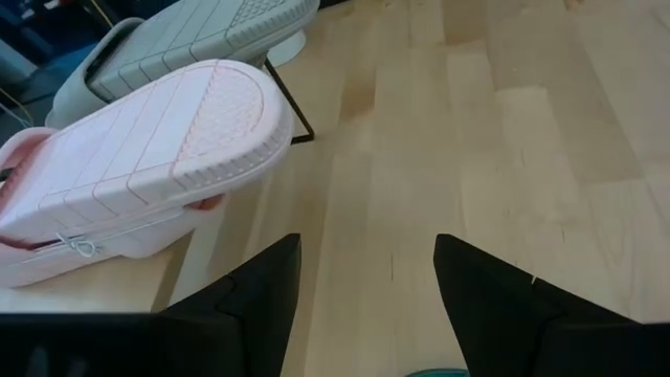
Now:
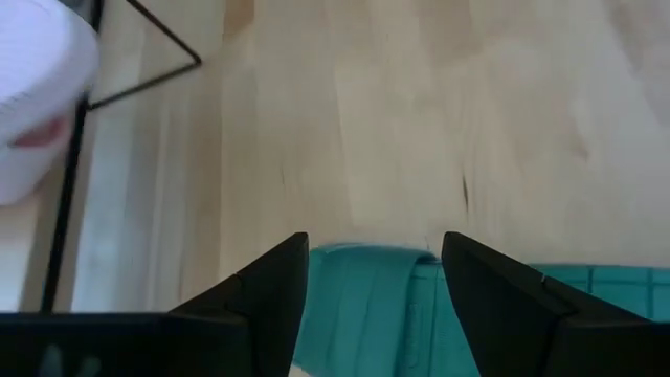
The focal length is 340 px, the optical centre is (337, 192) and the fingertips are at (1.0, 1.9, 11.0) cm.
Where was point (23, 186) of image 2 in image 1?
[161, 243]
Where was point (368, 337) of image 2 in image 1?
out of view
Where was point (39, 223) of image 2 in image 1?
[162, 282]
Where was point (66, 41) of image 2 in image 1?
[278, 110]
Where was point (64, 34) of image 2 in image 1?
[277, 104]
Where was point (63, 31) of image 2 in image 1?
[276, 102]
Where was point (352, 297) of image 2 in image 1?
out of view
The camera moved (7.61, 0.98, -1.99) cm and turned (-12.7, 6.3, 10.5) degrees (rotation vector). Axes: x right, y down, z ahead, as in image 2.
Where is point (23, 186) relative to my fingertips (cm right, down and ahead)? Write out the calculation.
In image 1: (161, 243)
Lens distortion: small
With the camera's turn undone = (161, 243) rotated by (12.7, -6.3, -10.5) degrees = (121, 205)
Disparity in x = 121 − 23 = 98 px
Pixels from centre = 121 − 337 = -216 px
Depth = (focal length × move right − pixels from centre × move ahead) / disparity = (340 × 7.61 − (-216) × (-1.99)) / 98 = (2587.4 − 429.84) / 98 = 2157.56 / 98 = 22.0 cm
Right of the camera ≈ -20.6 cm
Down from the camera ≈ -0.3 cm
From the fingertips = (right, down, depth) − fingertips = (-20.6, -0.3, 22.0) − (1.0, 1.9, 11.0) = (-21.6, -2.2, 11.0) cm
If I closed now, would that point be between the fingertips? no
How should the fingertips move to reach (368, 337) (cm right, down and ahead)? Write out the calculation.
In image 1: out of view, so can't triangulate
Depth by eye ≈ 20.7 cm
Right of the camera = (x − centre x) × depth / focal length = (368 − 337) × 20.7 / 340 = 1.9 cm
Down from the camera = (y − centre y) × depth / focal length = (337 − 192) × 20.7 / 340 = 8.8 cm
From the fingertips = (right, down, depth) − fingertips = (1.9, 8.8, 20.7) − (1.0, 1.9, 11.0) = (0.9, 6.9, 9.7) cm
If I closed now, would that point be between the fingertips? no
